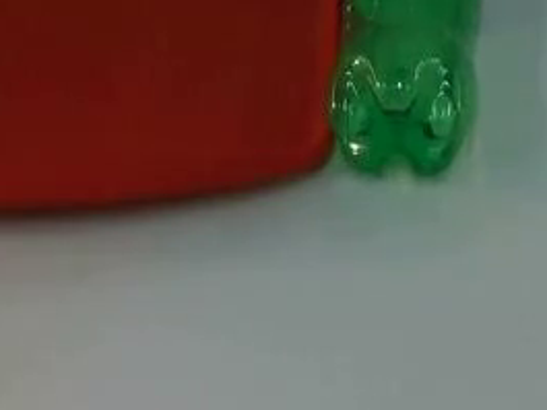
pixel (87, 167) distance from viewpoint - 53.6 cm
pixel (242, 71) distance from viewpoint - 56.4 cm
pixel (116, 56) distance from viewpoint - 58.0 cm
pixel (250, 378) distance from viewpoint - 45.9 cm
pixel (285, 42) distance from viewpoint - 57.4 cm
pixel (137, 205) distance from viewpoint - 52.1 cm
